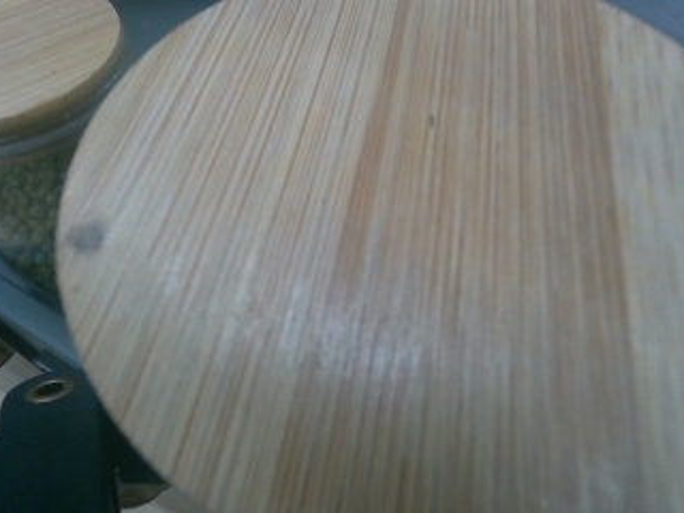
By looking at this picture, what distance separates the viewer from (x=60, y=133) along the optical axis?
0.396ft

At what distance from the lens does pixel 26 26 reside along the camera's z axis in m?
0.130

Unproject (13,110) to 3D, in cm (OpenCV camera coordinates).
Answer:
(-8.1, -3.6, 11.3)

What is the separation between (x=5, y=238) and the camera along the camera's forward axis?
0.464ft

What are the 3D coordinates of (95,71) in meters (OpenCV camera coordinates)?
(-0.066, -0.049, 0.122)

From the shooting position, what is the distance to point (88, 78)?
0.120 metres

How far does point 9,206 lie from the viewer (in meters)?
0.131

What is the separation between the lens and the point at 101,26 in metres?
0.131

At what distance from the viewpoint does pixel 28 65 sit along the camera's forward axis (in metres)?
0.121

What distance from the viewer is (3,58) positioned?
0.122 m

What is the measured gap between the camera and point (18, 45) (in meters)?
0.125
